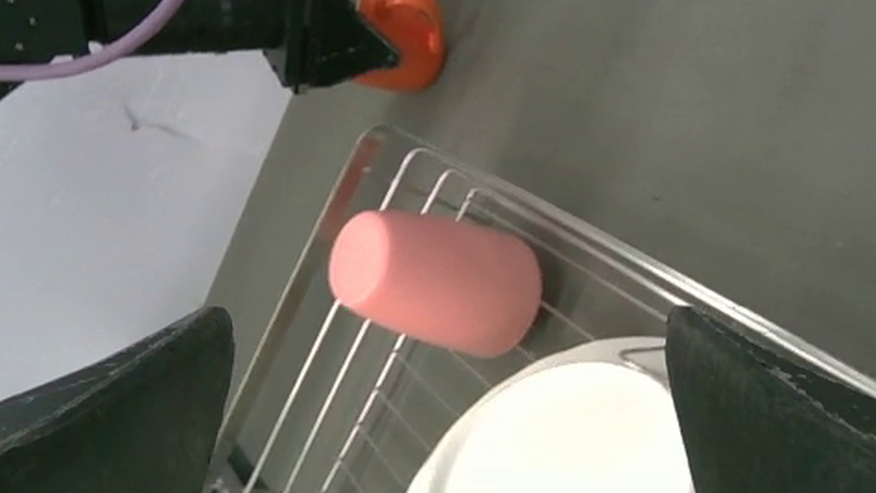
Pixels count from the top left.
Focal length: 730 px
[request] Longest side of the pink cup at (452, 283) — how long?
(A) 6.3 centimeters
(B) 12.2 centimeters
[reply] (B)
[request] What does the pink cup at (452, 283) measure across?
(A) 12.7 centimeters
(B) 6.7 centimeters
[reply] (B)
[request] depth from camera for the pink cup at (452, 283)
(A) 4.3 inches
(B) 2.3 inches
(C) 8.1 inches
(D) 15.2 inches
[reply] (D)
